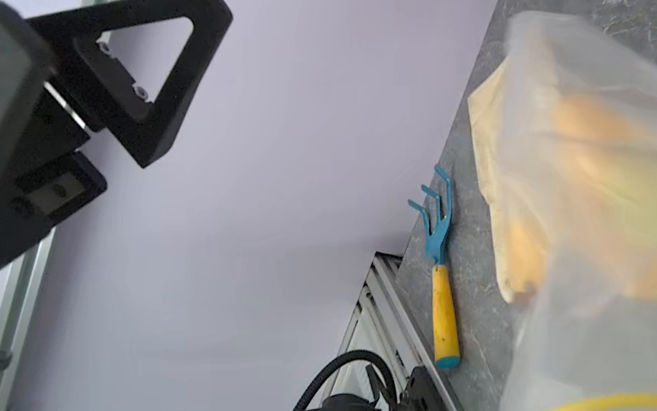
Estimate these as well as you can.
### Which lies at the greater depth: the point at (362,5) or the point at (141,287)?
point at (141,287)

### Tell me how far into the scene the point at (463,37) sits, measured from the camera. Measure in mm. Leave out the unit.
632

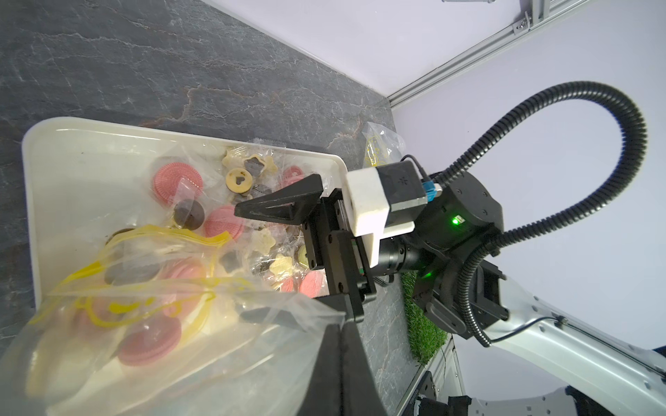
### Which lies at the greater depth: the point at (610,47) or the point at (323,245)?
point at (610,47)

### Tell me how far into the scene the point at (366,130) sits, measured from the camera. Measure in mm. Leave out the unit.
574

